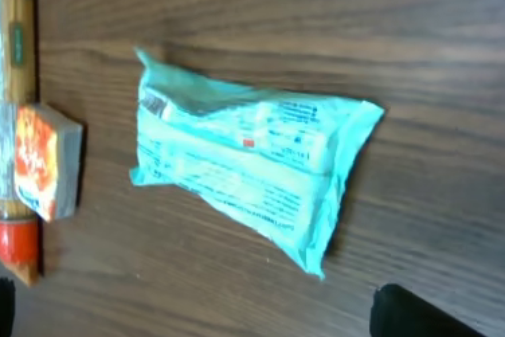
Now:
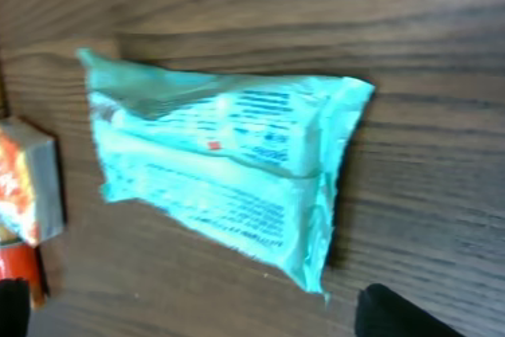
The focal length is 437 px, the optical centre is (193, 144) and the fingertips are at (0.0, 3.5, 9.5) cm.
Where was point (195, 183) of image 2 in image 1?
[226, 172]
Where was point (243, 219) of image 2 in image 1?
[264, 205]
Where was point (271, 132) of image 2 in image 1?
[300, 136]
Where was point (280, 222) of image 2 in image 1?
[295, 209]
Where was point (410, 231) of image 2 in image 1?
[395, 228]
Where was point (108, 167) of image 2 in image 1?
[144, 153]
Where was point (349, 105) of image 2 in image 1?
[364, 122]
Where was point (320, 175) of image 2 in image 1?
[333, 175]
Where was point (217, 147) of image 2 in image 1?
[251, 144]
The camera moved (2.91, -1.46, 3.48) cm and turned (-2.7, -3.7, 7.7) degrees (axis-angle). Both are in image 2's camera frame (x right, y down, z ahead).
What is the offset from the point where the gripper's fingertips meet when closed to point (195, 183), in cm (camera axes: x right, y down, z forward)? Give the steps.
In image 1: (226, 172)
Lens distortion: small
With the camera's turn undone = (226, 172) rotated by (2.7, 3.7, -7.7) degrees = (257, 145)
Shift in x = 257 - 195 = 62 px
Pixels from centre = 257 - 193 = 64 px
Depth = (focal length * move right - pixels from centre * move ahead) / shift = (437 * 2.91 - 64 * 3.48) / 62 = (1271.67 - 222.72) / 62 = 1048.95 / 62 = 16.9 cm
Right of the camera = (x - centre x) * depth / focal length = (195 - 193) * 16.9 / 437 = 0.1 cm
Down from the camera = (y - centre y) * depth / focal length = (183 - 144) * 16.9 / 437 = 1.5 cm
Offset = (right, down, depth) - fingertips = (0.1, 1.5, 16.9) - (0.0, 3.5, 9.5) = (0.1, -2.0, 7.4) cm
Is that point where the fingertips would close? no
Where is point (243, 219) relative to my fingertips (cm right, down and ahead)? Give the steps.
In image 1: (264, 205)
Lens distortion: small
With the camera's turn undone = (264, 205) rotated by (2.7, 3.7, -7.7) degrees = (299, 173)
Shift in x = 299 - 243 = 56 px
Pixels from centre = 299 - 193 = 106 px
Depth = (focal length * move right - pixels from centre * move ahead) / shift = (437 * 2.91 - 106 * 3.48) / 56 = (1271.67 - 368.88) / 56 = 902.79 / 56 = 16.1 cm
Right of the camera = (x - centre x) * depth / focal length = (243 - 193) * 16.1 / 437 = 1.8 cm
Down from the camera = (y - centre y) * depth / focal length = (219 - 144) * 16.1 / 437 = 2.8 cm
Offset = (right, down, depth) - fingertips = (1.8, 2.8, 16.1) - (0.0, 3.5, 9.5) = (1.8, -0.7, 6.6) cm
Is that point where the fingertips would close? no
